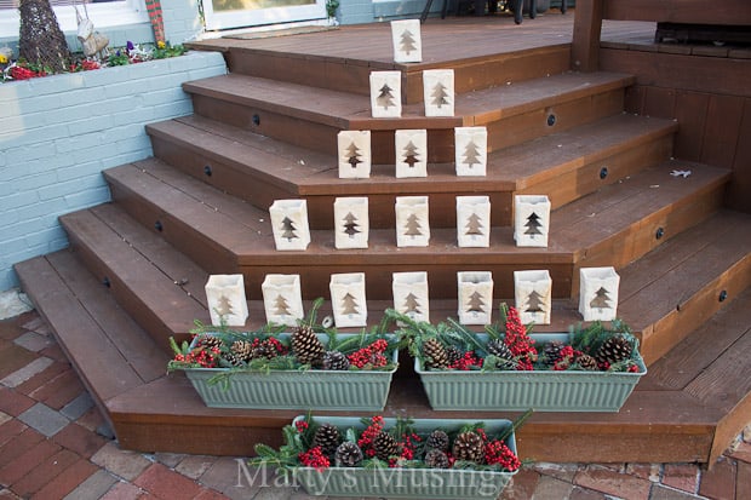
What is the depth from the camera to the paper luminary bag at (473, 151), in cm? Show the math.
Edge pixels: (471, 126), (471, 176)
Real span across the view ≈ 18.9 cm
Span in pixels = 176 - 126 = 50 px
Focal length ≈ 620 px
Depth = focal length * real span / span in pixels = 620 * 18.9 / 50 = 234.4 cm
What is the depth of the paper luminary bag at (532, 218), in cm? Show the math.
Edge pixels: (532, 194), (532, 247)
Real span across the view ≈ 18.7 cm
Span in pixels = 247 - 194 = 53 px
Depth = focal length * real span / span in pixels = 620 * 18.7 / 53 = 218.8 cm
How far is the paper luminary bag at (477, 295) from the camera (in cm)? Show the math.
Edge pixels: (475, 271), (475, 325)
Real span across the view ≈ 18.4 cm
Span in pixels = 325 - 271 = 54 px
Depth = focal length * real span / span in pixels = 620 * 18.4 / 54 = 211.3 cm
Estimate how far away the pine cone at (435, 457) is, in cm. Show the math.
Edge pixels: (424, 458), (448, 458)
Real span across the view ≈ 7.1 cm
Span in pixels = 448 - 424 = 24 px
Depth = focal length * real span / span in pixels = 620 * 7.1 / 24 = 183.4 cm
